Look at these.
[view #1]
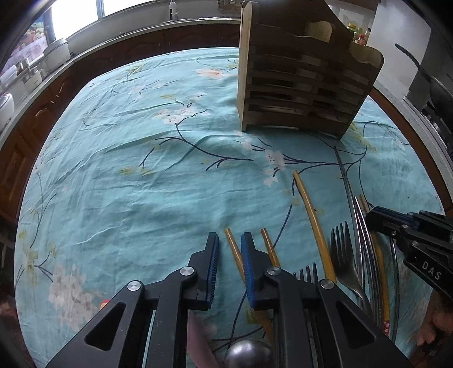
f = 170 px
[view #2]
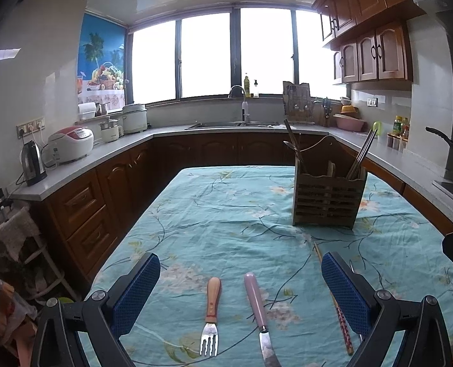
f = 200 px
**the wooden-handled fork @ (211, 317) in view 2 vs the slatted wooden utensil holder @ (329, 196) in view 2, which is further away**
The slatted wooden utensil holder.

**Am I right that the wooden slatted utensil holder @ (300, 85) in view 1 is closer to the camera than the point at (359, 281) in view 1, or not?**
Nope.

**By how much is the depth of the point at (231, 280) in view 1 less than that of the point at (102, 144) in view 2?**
1285 mm.

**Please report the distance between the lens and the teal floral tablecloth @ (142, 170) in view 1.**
150 mm.

